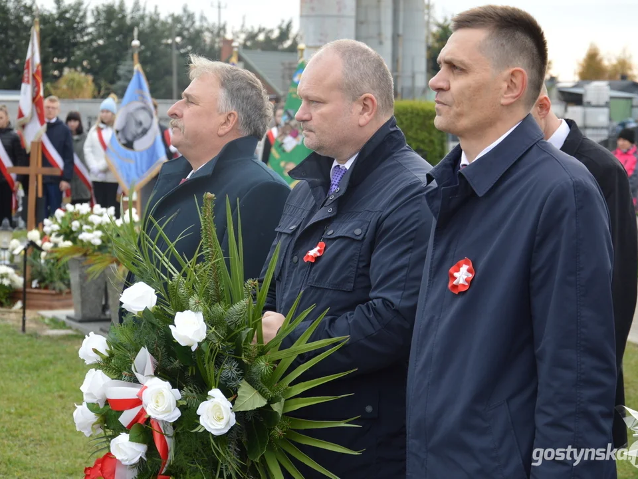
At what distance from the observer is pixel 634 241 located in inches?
139

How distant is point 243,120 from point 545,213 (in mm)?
2048

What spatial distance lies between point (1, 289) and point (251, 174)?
23.3ft

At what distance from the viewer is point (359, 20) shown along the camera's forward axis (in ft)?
93.4

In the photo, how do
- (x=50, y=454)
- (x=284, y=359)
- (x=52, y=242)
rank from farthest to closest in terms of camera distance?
(x=52, y=242), (x=50, y=454), (x=284, y=359)

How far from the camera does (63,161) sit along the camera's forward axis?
14153mm

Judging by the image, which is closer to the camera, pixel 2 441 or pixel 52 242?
pixel 2 441

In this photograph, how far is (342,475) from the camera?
2.83 m

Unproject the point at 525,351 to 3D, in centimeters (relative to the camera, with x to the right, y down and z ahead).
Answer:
(50, 27, 215)

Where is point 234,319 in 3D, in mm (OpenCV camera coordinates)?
(-242, 229, 2544)

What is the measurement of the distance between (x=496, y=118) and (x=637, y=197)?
16.6 meters

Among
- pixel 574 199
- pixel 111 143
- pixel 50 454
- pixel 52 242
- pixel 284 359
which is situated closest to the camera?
pixel 574 199

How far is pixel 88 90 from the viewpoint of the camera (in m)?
43.0

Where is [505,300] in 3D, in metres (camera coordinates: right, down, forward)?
(0.44, 0.14, 2.13)

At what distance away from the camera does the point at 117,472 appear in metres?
2.59

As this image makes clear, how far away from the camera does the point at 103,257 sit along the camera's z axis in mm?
7778

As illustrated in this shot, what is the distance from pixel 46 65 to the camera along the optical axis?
4764 cm

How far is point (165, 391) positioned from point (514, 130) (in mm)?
1155

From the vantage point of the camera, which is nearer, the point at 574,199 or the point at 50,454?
the point at 574,199

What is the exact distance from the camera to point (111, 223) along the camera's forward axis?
9.14 feet

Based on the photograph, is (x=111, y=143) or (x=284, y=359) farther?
(x=111, y=143)

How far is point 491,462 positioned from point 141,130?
11.6 m

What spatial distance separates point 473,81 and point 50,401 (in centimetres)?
485
